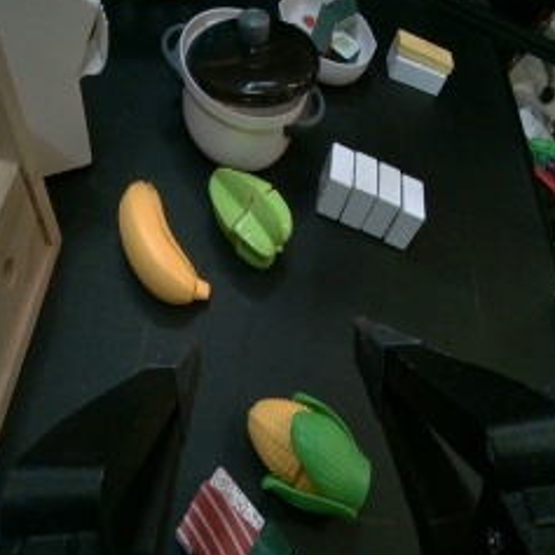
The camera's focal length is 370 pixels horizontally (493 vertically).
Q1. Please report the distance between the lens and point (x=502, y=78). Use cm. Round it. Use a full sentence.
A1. From the viewpoint of this photo, point (x=502, y=78) is 60 cm away.

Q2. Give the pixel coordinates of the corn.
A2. (x=310, y=448)

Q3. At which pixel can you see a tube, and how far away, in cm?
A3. I can't tell, because I don't see any tube.

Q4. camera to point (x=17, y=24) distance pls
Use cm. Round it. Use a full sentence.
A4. From the viewpoint of this photo, point (x=17, y=24) is 22 cm away.

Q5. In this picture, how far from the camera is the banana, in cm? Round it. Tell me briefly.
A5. The camera is separated from the banana by 27 cm.

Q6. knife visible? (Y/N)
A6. N.

